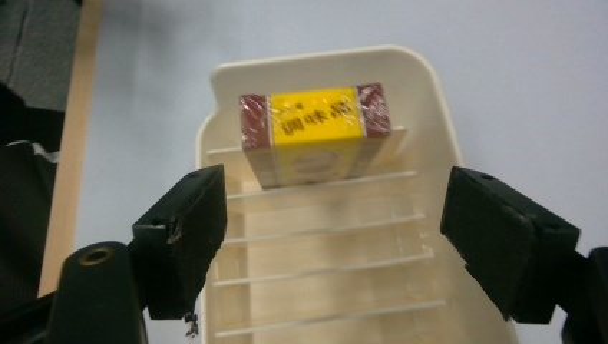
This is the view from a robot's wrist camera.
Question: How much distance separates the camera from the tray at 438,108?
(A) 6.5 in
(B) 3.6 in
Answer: A

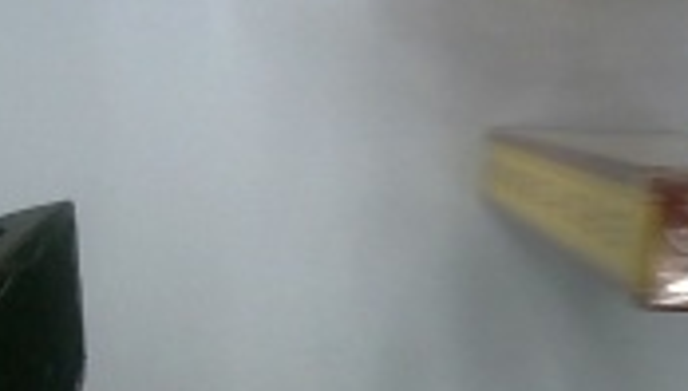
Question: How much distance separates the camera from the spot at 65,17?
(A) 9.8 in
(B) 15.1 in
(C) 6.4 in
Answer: A

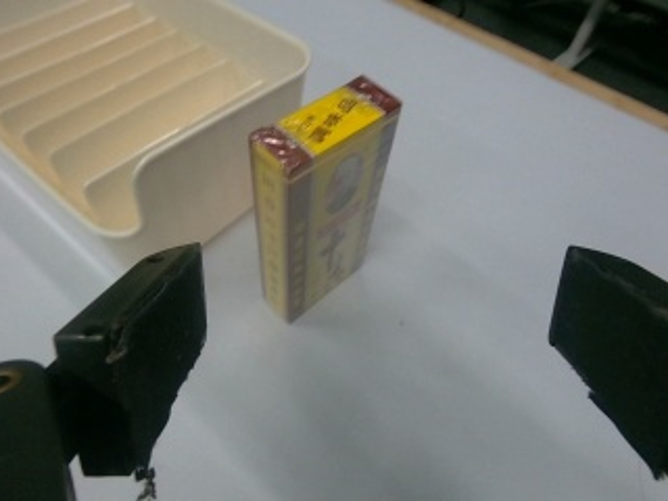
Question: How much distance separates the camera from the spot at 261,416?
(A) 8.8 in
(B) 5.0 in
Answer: A

